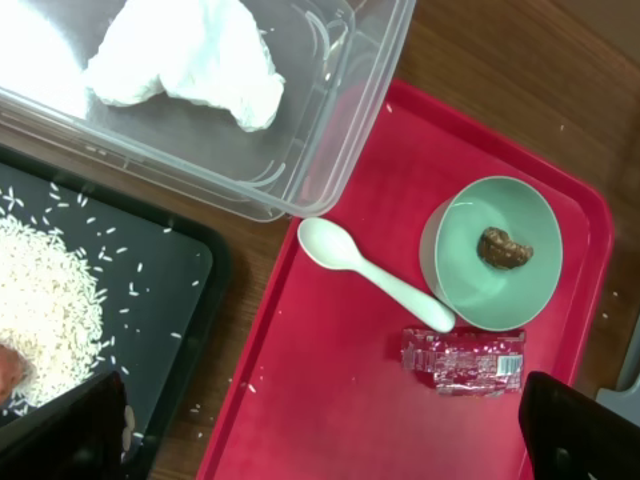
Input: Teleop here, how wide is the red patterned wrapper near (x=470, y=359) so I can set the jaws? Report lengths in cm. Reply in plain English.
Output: Width-wise, the red patterned wrapper near (x=470, y=359) comes in at 5.4 cm.
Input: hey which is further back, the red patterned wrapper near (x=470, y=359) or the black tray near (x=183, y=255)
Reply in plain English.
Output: Depth comparison of the red patterned wrapper near (x=470, y=359) and the black tray near (x=183, y=255): the farther is the red patterned wrapper.
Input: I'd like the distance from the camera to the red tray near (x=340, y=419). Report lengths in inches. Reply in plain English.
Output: The estimated depth of the red tray near (x=340, y=419) from the camera is 13.5 in.
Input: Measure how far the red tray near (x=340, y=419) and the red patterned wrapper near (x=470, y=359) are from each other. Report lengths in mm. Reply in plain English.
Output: The red patterned wrapper near (x=470, y=359) lies at a distance from the red tray near (x=340, y=419) of about 118 mm.
